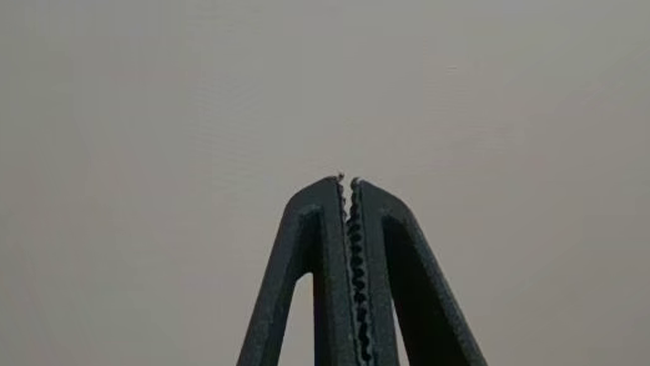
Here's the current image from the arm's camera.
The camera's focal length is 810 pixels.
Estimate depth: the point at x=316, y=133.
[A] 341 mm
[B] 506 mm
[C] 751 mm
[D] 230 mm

B

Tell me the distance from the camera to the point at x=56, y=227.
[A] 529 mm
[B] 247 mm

A

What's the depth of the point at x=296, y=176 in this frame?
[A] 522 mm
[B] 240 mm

A

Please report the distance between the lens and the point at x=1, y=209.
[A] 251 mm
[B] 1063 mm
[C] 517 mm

C

